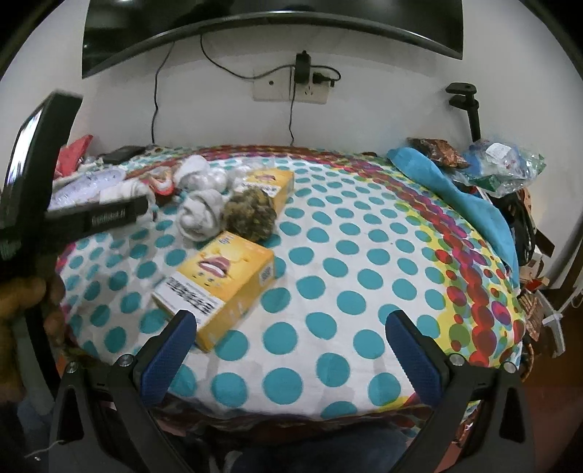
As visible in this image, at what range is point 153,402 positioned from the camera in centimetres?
5.5

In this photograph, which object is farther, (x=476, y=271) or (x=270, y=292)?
(x=476, y=271)

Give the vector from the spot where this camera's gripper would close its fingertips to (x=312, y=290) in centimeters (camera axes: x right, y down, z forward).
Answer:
(1.7, -0.1, 5.3)

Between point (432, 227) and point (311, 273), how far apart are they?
199mm

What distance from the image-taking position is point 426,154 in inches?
15.56

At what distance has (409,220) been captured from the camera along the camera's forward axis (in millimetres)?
276

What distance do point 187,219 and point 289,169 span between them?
0.236 metres

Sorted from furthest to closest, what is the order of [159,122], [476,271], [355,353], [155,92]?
[159,122] > [155,92] > [476,271] > [355,353]

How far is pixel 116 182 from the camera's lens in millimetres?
346

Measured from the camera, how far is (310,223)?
256 millimetres

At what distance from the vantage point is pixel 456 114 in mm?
386

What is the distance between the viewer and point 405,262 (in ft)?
0.694

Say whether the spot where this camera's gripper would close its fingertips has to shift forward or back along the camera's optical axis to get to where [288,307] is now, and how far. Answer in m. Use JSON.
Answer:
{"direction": "forward", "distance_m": 0.039}

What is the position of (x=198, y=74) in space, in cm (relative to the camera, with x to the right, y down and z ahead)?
(-22.8, -42.8, 39.6)

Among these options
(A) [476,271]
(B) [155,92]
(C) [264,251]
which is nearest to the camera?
(C) [264,251]

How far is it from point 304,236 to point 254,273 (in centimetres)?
9.7

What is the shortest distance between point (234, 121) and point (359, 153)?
0.321m

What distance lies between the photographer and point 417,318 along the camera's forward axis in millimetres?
160

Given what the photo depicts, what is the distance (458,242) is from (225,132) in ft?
1.808

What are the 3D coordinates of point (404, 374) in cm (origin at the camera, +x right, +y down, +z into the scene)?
(8.0, 8.9, 12.4)

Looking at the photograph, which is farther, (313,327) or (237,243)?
(237,243)

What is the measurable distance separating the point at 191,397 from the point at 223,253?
109mm

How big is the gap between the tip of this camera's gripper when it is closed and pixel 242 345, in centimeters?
4.8

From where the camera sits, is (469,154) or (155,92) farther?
(155,92)

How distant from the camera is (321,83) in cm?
40.1

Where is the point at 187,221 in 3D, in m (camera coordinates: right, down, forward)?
(-0.103, -0.026, 0.205)

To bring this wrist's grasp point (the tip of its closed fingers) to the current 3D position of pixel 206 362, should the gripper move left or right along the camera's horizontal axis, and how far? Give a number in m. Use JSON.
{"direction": "left", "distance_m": 0.058}
